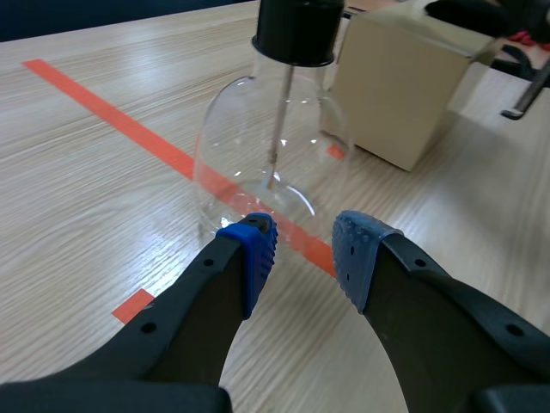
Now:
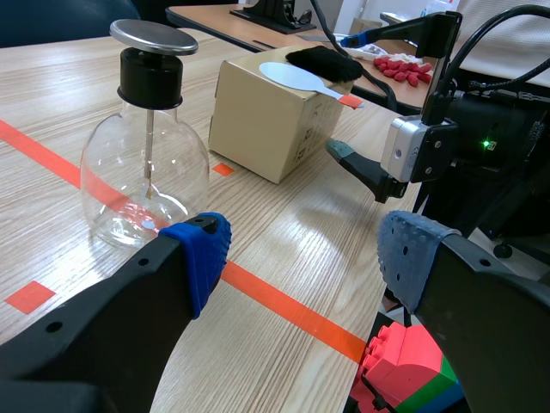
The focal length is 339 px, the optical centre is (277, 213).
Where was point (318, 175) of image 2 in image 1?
[456, 160]
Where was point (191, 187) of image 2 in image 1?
[331, 176]
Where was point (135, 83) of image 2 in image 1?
[278, 28]
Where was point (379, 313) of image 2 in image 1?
out of view
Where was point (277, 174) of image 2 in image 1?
[412, 159]
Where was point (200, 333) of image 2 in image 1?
[346, 374]
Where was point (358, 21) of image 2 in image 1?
out of view
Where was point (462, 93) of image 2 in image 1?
out of view
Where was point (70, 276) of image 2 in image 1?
hidden
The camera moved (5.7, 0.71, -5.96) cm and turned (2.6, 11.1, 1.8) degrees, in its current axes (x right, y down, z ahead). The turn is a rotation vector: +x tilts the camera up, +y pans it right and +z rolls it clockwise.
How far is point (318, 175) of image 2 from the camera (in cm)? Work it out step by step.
In image 1: (456, 160)
Lens distortion: small
Without the rotation = (456, 160) rotated by (-2.6, -11.1, -1.8) degrees = (377, 175)
Parallax in x = 377 - 318 = 59 px
Pixels from centre = 377 - 277 = 100 px
Depth = (focal length * move right - pixels from centre * move ahead) / parallax = (339 * 5.7 - 100 * (-5.96)) / 59 = (1932.3 - (-596)) / 59 = 2528.3 / 59 = 42.9 cm
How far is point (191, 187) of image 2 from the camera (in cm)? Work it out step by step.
In image 1: (331, 176)
Lens distortion: small
Without the rotation = (331, 176) rotated by (-2.6, -11.1, -1.8) degrees = (264, 191)
Parallax in x = 264 - 191 = 73 px
Pixels from centre = 264 - 277 = -13 px
Depth = (focal length * move right - pixels from centre * move ahead) / parallax = (339 * 5.7 - (-13) * (-5.96)) / 73 = (1932.3 - 77.48) / 73 = 1854.82 / 73 = 25.4 cm
